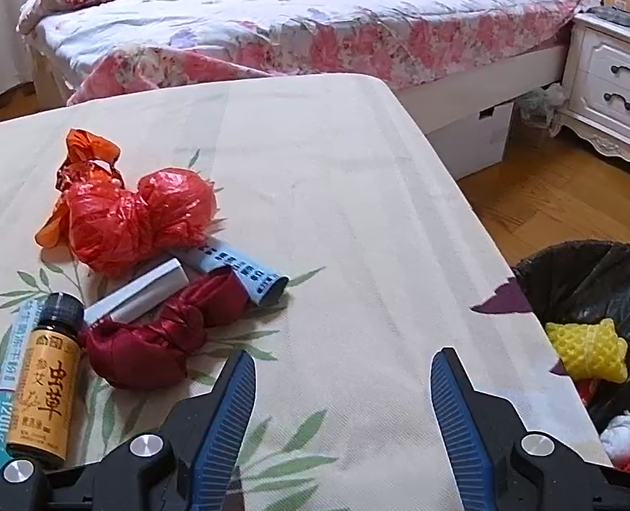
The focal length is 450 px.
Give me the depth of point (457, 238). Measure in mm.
approximately 230 millimeters
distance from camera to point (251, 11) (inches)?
approximately 29.8 inches
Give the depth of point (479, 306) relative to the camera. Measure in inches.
approximately 7.6 inches
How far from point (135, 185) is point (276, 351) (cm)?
approximately 16.9 centimeters
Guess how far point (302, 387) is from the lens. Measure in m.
approximately 0.168 meters
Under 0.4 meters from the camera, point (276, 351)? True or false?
true
